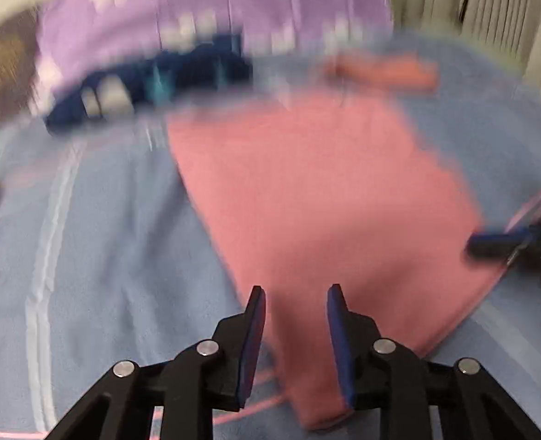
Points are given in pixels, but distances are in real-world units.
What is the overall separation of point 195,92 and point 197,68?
0.037m

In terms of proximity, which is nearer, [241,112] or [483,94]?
[241,112]

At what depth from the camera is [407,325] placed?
137 millimetres

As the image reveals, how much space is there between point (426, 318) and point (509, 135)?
0.323 metres

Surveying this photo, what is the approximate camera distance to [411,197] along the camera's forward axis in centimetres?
19.8

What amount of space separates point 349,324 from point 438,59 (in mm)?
820

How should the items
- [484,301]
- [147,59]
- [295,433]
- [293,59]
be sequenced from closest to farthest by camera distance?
[295,433]
[484,301]
[147,59]
[293,59]

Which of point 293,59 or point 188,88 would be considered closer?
point 188,88

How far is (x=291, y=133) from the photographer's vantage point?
259 mm

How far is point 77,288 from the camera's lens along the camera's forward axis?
171 mm

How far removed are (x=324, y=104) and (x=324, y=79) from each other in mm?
140

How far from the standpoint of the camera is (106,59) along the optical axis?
2.383 ft

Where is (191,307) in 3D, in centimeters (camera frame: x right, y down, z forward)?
(-4.8, 5.1, 16.0)

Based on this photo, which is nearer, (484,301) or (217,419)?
(217,419)

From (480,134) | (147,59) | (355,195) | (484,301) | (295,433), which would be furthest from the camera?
(147,59)

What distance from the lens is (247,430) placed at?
0.109m

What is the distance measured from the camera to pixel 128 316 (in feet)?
0.509

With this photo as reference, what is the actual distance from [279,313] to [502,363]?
0.143 m

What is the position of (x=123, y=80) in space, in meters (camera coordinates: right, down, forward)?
(-0.233, -0.213, 0.360)

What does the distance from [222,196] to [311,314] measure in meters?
0.109

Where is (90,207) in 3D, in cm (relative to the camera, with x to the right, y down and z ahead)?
(-17.4, -1.2, 23.4)

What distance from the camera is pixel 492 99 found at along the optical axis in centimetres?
37.8

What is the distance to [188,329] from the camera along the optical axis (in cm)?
15.0
